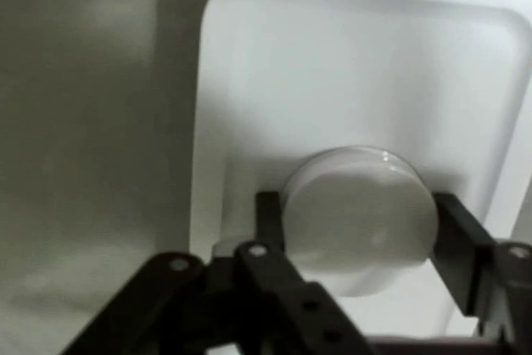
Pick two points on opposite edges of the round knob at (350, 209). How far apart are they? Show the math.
Real size ≈ 4.9 cm
Edge pixels: (315, 154), (394, 278)
Size in pixels = √((394 − 315)² + (278 − 154)²) = 147 px
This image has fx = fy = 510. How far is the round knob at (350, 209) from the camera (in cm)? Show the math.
Distance from the camera = focal length × real size ÷ size in pixels = 510 × 4.9 ÷ 147 = 17.0 cm
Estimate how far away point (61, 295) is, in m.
0.240
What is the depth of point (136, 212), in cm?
21.6
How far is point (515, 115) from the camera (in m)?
0.168
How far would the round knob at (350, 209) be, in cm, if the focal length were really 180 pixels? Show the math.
Distance from the camera = focal length × real size ÷ size in pixels = 180 × 4.9 ÷ 147 = 6.0 cm
